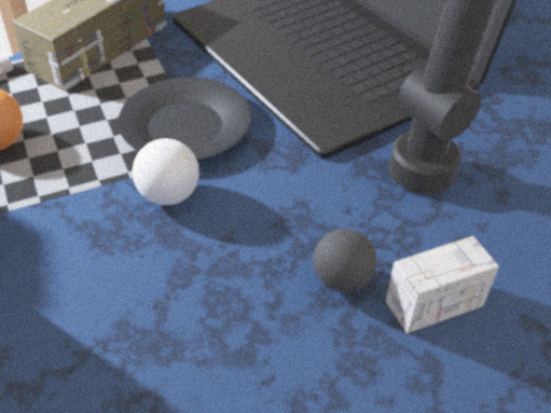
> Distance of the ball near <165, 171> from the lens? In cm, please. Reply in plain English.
I'd estimate 66.9 cm.
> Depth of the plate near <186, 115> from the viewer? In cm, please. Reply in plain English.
It's roughly 81.3 cm from the lens.
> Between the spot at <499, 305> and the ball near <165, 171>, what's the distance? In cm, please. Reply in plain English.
Roughly 33.1 cm.
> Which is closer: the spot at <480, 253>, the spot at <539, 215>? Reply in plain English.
Should be the spot at <480, 253>.
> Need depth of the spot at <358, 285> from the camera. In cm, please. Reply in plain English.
I'd say 61.6 cm.
